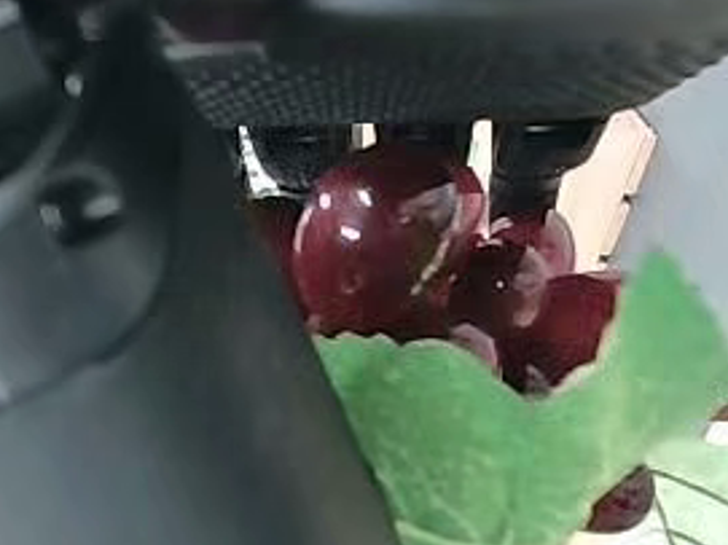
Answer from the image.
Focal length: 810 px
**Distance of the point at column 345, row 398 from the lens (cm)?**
9.4 centimeters

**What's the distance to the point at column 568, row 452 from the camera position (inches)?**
3.9 inches

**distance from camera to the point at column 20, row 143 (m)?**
0.052 meters

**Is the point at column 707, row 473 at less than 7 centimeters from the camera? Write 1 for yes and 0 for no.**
0

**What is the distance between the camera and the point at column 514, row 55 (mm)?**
71 millimeters

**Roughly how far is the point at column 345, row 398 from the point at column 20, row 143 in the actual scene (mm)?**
52 millimeters

